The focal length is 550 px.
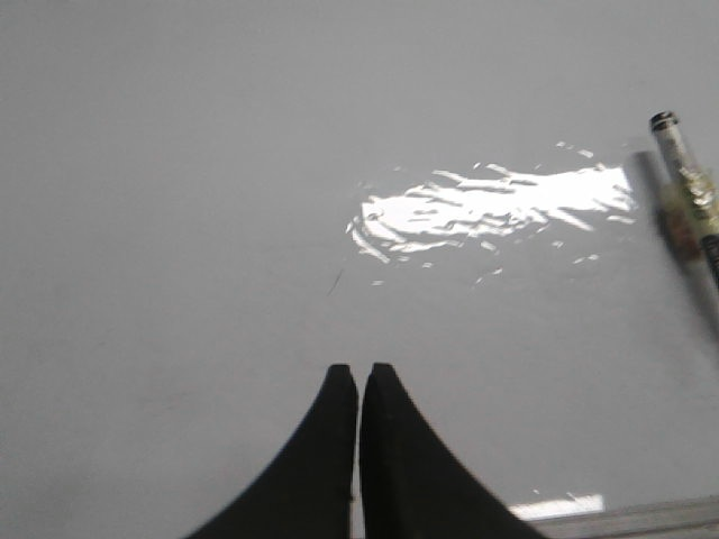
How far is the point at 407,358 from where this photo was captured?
295 mm

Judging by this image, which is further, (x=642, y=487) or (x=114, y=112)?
(x=114, y=112)

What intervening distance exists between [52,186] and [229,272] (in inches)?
5.00

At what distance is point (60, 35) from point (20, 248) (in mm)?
161

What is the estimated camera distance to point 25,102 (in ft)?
1.201

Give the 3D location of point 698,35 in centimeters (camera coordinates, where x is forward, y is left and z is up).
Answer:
(37.9, -22.9, 14.4)

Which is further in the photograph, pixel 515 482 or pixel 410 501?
pixel 515 482

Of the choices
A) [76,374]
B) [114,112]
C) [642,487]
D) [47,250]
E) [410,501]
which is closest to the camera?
[410,501]

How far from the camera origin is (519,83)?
0.365m

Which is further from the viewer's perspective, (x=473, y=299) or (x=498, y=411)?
(x=473, y=299)

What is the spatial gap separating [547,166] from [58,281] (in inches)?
11.57

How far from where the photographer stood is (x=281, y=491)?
70 millimetres

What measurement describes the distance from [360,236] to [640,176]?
0.172m

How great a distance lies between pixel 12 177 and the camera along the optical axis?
0.344 m

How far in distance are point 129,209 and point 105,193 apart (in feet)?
0.065

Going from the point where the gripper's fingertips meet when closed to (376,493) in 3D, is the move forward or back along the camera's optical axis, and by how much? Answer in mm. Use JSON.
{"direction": "back", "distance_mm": 34}

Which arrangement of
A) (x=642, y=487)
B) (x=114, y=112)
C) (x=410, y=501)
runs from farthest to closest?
(x=114, y=112) > (x=642, y=487) > (x=410, y=501)

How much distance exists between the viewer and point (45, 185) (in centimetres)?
34.1

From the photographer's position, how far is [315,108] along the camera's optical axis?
360mm

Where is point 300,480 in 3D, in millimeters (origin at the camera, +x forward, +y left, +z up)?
(72, 8, -30)

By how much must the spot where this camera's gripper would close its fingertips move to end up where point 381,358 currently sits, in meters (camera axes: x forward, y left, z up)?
(0.179, -0.012, -0.027)

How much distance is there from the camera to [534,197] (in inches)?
13.04

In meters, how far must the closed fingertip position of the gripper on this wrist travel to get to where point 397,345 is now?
0.184

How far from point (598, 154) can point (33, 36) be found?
38.7 centimetres

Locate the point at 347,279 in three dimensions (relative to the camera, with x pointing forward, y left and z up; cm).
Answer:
(31.3, 0.7, -1.8)

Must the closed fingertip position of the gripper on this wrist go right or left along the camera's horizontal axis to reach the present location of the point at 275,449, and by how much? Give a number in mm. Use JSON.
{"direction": "left", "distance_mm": 42}

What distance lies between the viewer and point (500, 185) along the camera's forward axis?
335 mm
